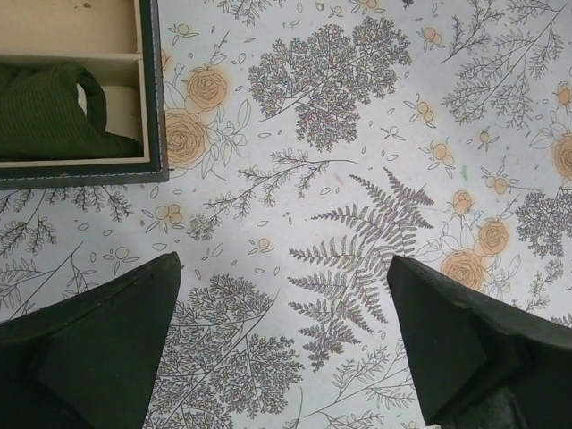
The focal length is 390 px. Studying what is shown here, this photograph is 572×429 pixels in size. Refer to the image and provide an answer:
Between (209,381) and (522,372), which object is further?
(209,381)

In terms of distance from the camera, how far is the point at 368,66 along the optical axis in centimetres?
29.3

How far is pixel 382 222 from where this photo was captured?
28.9 centimetres

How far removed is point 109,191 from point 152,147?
0.06 meters

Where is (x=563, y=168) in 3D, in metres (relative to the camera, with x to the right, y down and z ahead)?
(0.237, -0.039, 0.323)

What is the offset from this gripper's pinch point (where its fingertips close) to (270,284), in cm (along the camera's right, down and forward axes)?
(-1.0, 2.9, 12.2)

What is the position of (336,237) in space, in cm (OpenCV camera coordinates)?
(3.7, 1.7, 28.2)

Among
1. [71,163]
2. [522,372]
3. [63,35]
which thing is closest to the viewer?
[522,372]

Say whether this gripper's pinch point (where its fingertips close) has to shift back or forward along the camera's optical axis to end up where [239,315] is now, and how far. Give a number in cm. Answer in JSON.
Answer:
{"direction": "forward", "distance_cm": 11.7}

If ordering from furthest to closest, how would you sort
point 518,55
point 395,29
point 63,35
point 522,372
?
point 518,55, point 395,29, point 63,35, point 522,372

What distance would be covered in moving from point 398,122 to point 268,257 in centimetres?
14.3

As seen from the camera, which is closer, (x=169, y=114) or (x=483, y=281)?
(x=169, y=114)

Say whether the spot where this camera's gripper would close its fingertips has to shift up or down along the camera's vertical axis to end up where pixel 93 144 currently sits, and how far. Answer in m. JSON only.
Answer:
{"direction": "up", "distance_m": 0.057}

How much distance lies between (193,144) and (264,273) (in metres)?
0.10

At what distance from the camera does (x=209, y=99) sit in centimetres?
26.8

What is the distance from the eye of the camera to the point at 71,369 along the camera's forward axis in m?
0.08

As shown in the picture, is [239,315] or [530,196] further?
[530,196]

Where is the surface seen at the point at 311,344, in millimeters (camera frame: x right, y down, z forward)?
(18, 93, 274)

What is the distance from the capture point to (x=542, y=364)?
6.1 centimetres

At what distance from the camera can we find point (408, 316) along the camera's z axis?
5.05 inches

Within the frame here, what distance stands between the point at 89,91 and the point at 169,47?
66mm

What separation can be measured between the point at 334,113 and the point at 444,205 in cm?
11.2

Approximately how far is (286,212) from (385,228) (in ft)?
0.25

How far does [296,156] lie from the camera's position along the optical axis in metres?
0.28

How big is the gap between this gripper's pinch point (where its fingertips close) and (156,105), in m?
0.13

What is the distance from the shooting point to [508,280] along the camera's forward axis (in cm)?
30.8

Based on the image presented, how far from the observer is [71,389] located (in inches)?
3.07
